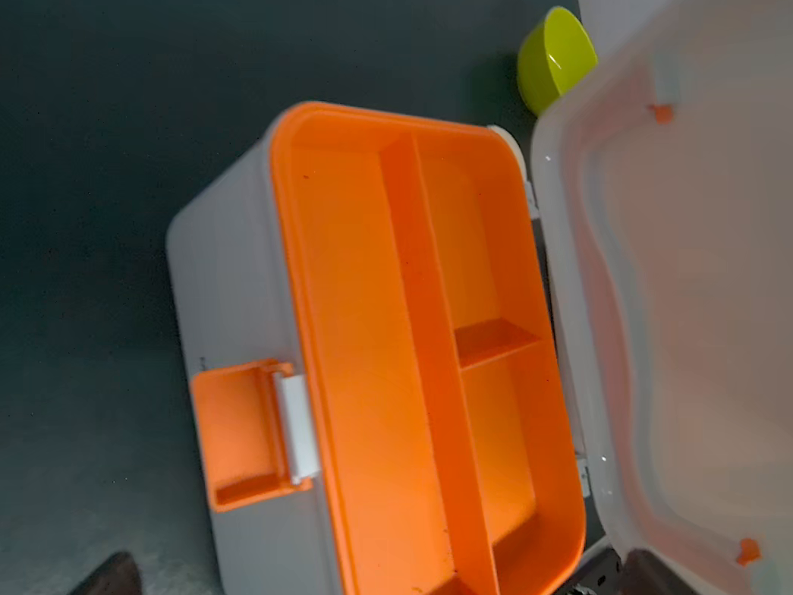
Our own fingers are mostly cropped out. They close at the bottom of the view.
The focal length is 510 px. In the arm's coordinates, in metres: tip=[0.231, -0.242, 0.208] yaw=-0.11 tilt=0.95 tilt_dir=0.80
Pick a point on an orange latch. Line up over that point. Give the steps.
Orange latch: pixel (243, 436)
Spot straight below the gripper: (109, 493)
Offset right in the image ~ 0.014 m
Offset up in the image ~ 0.025 m
Image right, in the arm's axes = (cos(yaw), sin(yaw)) = (cos(-0.11), sin(-0.11)) = (0.994, -0.110)
Image up, in the arm's axes = (-sin(yaw), cos(yaw)) = (0.110, 0.994)
Move = offset right * image right + offset up * image up = 0.014 * (0.994, -0.110) + 0.025 * (0.110, 0.994) = (0.017, 0.023) m
Target = tip + move = (0.231, -0.242) + (0.017, 0.023) = (0.248, -0.219) m
Length of the move = sqrt(0.017**2 + 0.023**2) = 0.029 m
Lined up before moving (within 0.02 m)? 0.029 >= 0.02, so no
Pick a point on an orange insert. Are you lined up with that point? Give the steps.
Orange insert: pixel (368, 333)
Spot straight below the gripper: (109, 493)
Offset right in the image ~ 0.071 m
Offset up in the image ~ 0.065 m
Image right, in the arm's axes = (cos(yaw), sin(yaw)) = (cos(-0.11), sin(-0.11)) = (0.994, -0.110)
Image up, in the arm's axes = (-sin(yaw), cos(yaw)) = (0.110, 0.994)
Move = offset right * image right + offset up * image up = 0.071 * (0.994, -0.110) + 0.065 * (0.110, 0.994) = (0.078, 0.057) m
Target = tip + move = (0.231, -0.242) + (0.078, 0.057) = (0.309, -0.185) m
Length of the move = sqrt(0.078**2 + 0.057**2) = 0.097 m
Lined up (within 0.02 m)? 0.097 >= 0.02, so no
